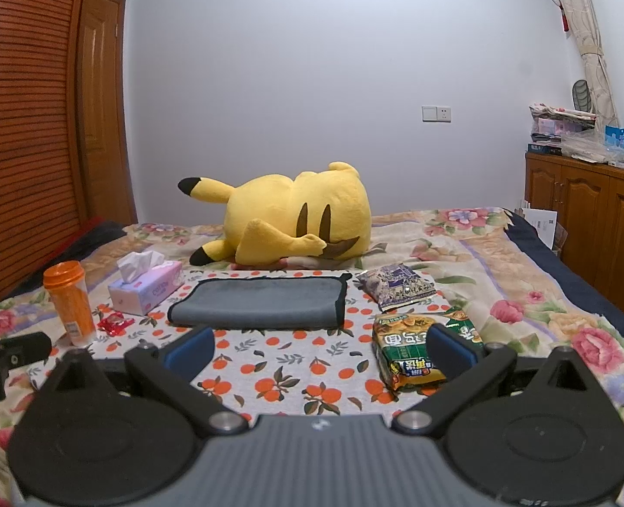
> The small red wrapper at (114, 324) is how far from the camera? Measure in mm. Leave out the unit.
496
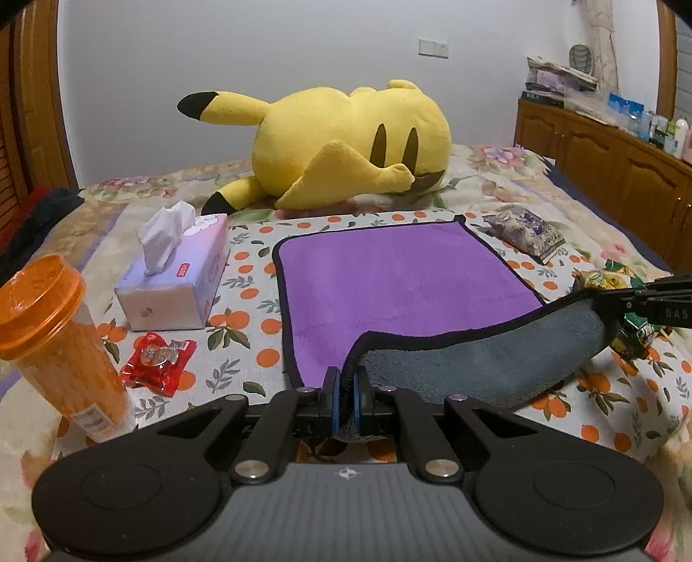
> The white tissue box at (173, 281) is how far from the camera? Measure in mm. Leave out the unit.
263
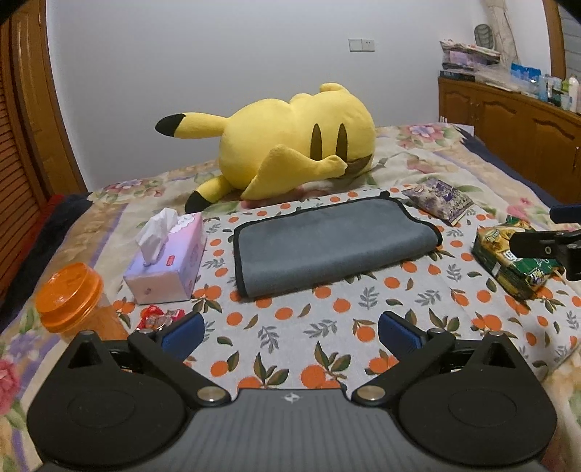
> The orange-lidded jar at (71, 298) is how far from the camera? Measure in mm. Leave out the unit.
175
